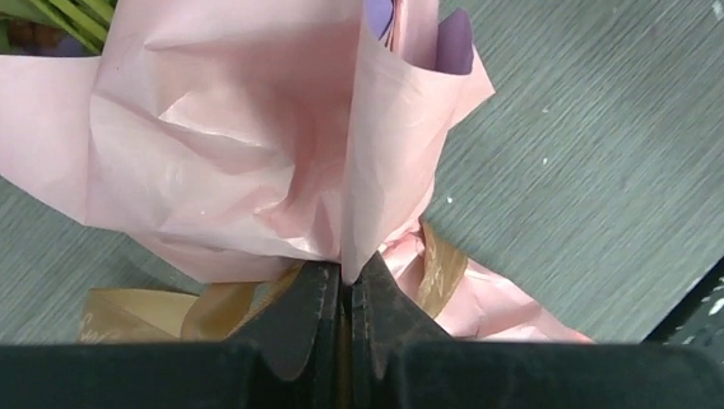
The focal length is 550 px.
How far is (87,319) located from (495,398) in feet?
0.759

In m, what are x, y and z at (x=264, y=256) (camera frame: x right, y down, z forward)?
(-0.021, 0.011, 0.117)

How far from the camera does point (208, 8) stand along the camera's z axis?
0.093m

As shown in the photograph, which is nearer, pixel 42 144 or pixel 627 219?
pixel 42 144

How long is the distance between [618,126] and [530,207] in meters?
0.058

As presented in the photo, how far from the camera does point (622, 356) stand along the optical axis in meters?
0.034

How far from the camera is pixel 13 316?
0.769ft

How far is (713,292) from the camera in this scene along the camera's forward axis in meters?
0.288

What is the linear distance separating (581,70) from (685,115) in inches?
2.36

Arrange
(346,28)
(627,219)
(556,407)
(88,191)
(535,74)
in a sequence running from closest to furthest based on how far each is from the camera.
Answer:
(556,407), (346,28), (88,191), (535,74), (627,219)

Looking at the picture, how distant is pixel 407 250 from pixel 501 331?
0.058 metres

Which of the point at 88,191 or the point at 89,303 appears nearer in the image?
the point at 88,191

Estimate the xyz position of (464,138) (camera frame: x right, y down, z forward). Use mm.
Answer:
(47, -31, 253)

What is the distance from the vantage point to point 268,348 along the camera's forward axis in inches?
3.11

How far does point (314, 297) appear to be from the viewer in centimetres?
10.2

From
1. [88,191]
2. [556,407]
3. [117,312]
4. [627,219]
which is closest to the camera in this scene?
[556,407]

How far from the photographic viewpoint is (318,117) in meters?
0.105

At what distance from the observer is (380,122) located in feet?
0.293

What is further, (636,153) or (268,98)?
(636,153)

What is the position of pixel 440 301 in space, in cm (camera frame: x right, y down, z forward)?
(2.2, 2.7, 15.8)

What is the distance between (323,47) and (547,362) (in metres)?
0.075

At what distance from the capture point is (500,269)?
0.267 m

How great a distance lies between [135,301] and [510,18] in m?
0.203
